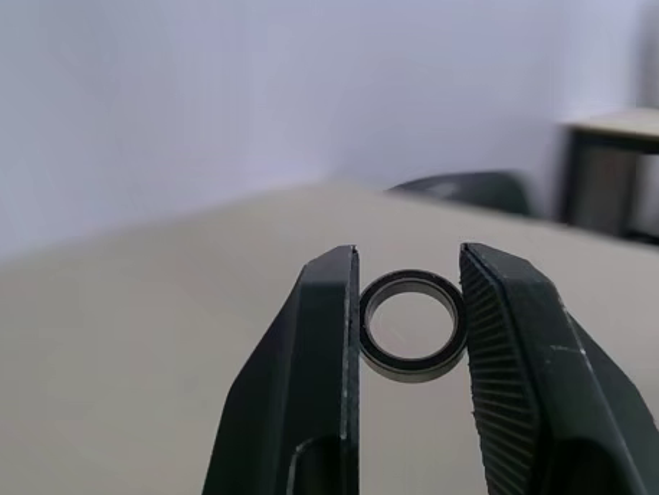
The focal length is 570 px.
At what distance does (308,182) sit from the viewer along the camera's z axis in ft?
2.849

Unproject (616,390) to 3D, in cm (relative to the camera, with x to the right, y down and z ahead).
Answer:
(3.3, 1.6, 6.4)

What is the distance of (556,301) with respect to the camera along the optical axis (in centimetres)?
7.4

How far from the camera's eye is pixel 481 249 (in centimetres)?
9.4

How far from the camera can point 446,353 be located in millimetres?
96

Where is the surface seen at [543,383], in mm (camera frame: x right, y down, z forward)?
(24, 15, 62)

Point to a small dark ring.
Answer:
(412, 325)

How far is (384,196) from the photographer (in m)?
0.843

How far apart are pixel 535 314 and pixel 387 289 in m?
0.036

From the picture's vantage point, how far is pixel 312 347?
6.9 cm

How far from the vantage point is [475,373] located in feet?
0.272

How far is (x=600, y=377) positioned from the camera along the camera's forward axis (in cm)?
6.4
